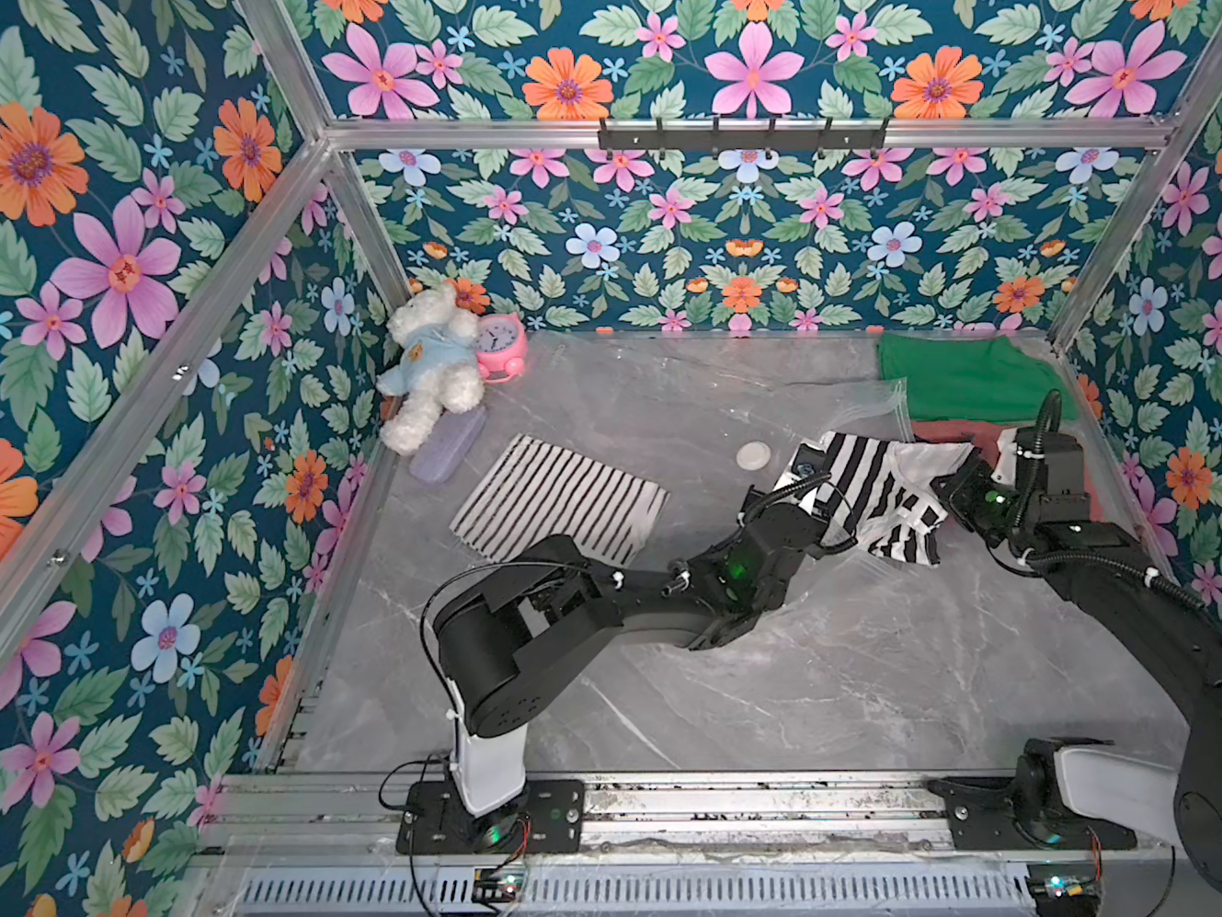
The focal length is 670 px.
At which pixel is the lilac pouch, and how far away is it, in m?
(456, 433), 1.047 m
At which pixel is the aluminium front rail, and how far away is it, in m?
(337, 813), 0.768 m
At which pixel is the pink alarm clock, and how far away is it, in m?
(499, 340), 1.189 m
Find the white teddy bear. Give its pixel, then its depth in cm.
(436, 369), 107.6 cm
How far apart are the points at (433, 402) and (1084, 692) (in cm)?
98.7
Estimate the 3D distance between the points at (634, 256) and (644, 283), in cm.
6.1
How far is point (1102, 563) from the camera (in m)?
0.586
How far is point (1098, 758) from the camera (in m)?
0.608
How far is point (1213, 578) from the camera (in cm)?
91.6
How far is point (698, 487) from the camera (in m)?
1.034
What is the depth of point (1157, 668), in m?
0.517
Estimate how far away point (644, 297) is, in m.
1.190
